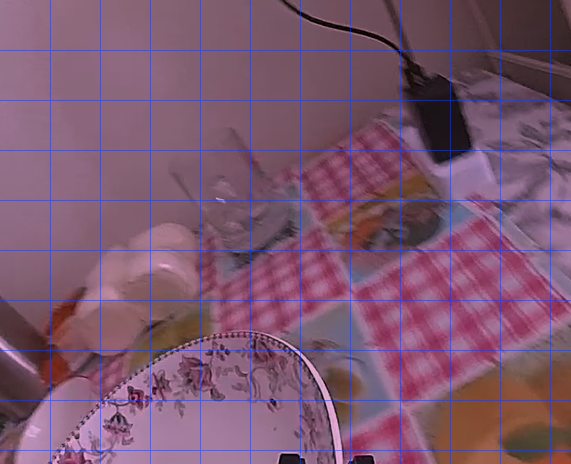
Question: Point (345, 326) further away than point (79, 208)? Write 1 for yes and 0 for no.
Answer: 0

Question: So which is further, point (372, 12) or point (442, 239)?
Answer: Point (372, 12)

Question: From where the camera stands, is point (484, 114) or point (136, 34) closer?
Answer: Point (484, 114)

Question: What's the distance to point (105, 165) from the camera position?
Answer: 64.2 cm

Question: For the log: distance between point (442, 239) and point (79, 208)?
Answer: 50.8 cm

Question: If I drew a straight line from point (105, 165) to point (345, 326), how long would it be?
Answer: 44.1 cm

